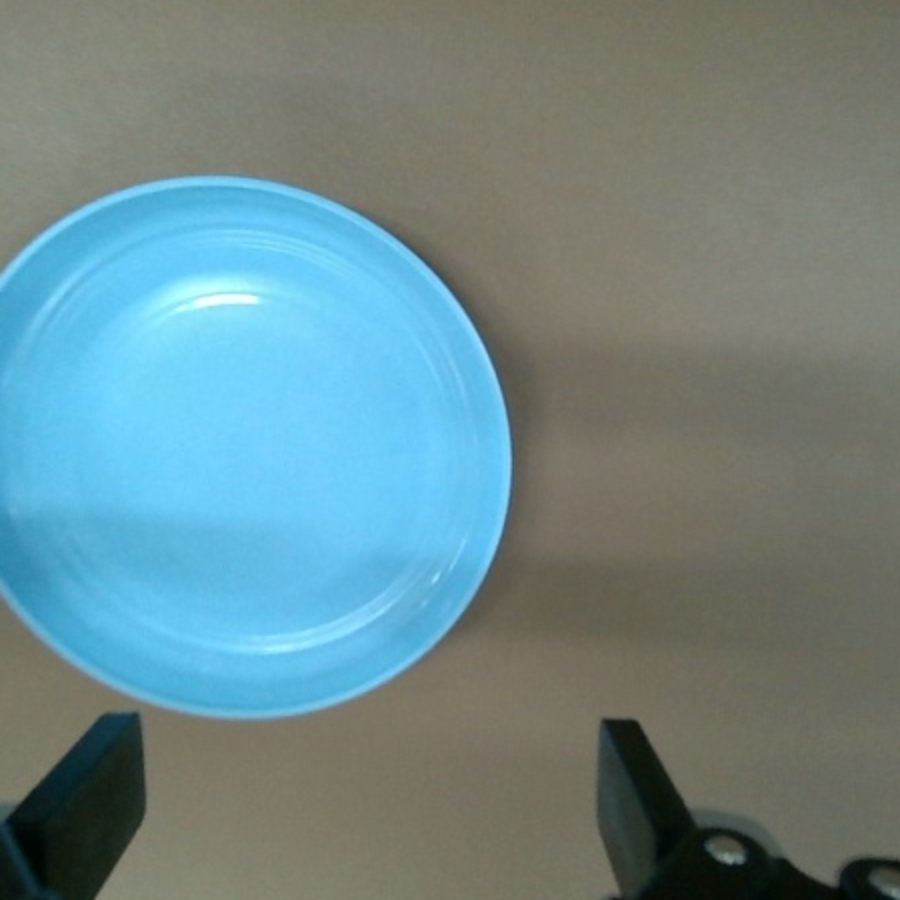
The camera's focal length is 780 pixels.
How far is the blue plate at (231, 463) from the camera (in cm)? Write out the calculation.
Actual size ≈ 19.8 cm
Edge pixels: (228, 179), (228, 715)
Apparent size = 715 - 179 = 536 px
Depth = focal length × actual size / apparent size = 780 × 19.8 / 536 = 28.8 cm
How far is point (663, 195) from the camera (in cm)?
27.5
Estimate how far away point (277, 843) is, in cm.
34.0
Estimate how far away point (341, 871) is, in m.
0.343
